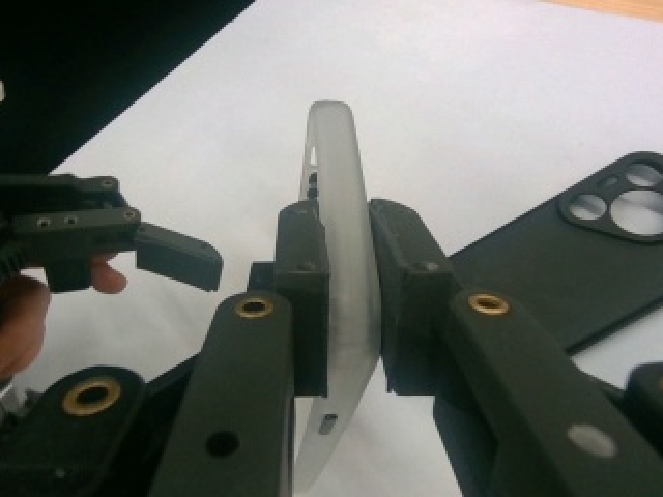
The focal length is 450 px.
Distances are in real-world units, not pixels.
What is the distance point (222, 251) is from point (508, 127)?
21.7 centimetres

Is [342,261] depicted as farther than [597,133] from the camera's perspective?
No

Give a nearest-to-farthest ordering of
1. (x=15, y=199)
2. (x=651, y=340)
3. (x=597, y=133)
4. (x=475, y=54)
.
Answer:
(x=15, y=199), (x=651, y=340), (x=597, y=133), (x=475, y=54)

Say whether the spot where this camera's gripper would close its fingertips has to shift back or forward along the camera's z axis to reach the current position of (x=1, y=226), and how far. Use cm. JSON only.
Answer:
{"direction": "forward", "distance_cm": 5.4}

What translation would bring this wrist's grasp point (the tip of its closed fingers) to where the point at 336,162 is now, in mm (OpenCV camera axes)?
(-3, -29, 4)

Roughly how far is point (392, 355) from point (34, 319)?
188mm

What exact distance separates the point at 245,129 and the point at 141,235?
23.1cm

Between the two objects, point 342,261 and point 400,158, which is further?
point 400,158

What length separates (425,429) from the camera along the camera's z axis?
0.740 ft

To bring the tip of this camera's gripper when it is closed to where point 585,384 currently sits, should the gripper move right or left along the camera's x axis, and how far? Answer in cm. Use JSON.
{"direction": "right", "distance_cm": 2.8}

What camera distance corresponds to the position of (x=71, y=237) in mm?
179

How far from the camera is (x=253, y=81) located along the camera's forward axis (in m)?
0.43

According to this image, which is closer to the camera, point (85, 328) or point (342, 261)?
point (342, 261)

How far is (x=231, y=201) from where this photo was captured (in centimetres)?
35.5

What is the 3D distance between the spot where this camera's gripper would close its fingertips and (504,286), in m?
0.16

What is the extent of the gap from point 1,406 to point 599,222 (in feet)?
0.90

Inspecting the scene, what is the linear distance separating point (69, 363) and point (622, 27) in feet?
1.52

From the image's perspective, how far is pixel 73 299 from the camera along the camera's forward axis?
0.35m

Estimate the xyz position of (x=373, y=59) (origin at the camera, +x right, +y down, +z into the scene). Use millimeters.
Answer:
(36, -165, 392)

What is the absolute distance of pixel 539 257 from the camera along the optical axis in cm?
24.5

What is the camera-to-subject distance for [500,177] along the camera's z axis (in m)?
0.29

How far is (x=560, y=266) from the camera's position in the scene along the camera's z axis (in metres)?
0.24

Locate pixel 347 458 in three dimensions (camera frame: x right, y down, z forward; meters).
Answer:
(0.008, 0.107, 0.229)

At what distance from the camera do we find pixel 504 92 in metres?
0.33

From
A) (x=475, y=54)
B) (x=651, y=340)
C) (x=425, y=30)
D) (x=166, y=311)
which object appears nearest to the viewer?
(x=651, y=340)

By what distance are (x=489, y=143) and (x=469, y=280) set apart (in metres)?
0.11

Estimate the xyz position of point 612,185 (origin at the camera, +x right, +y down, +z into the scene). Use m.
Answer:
(0.154, -0.035, 0.253)
